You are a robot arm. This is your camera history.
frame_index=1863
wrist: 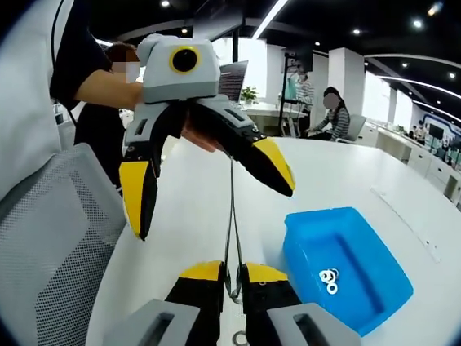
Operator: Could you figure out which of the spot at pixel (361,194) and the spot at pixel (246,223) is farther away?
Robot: The spot at pixel (361,194) is further.
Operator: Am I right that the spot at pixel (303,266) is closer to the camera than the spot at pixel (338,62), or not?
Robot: Yes
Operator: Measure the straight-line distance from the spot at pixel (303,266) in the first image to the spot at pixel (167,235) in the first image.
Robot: I get 19.0 cm.
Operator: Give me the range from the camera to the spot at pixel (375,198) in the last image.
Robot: Looks like 31.5 cm.
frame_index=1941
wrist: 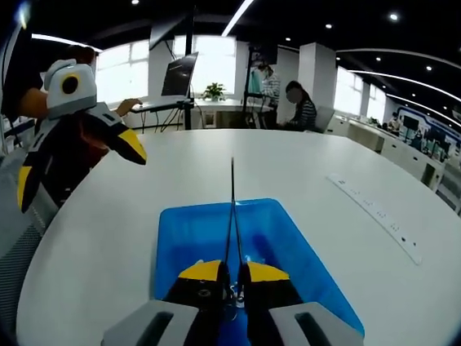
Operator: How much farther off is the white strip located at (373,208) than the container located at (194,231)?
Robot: 8.0 cm, approximately.
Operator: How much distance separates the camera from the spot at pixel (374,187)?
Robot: That's 32.9 cm.
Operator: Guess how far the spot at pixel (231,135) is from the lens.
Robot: I'd say 63.3 cm.
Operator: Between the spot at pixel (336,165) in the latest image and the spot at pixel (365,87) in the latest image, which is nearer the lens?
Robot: Going with the spot at pixel (336,165) in the latest image.
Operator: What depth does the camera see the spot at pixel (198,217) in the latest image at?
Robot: 16.5 cm, roughly.
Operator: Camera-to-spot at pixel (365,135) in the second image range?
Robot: It's about 231.4 cm away.
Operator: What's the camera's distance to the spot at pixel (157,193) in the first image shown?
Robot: 33.3 cm or so.
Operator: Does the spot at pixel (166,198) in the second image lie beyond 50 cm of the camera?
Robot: No
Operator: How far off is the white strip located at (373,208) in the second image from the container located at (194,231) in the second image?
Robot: Approximately 33.0 cm.
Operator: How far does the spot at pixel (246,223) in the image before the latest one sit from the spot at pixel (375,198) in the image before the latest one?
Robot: I'd say 34.4 cm.
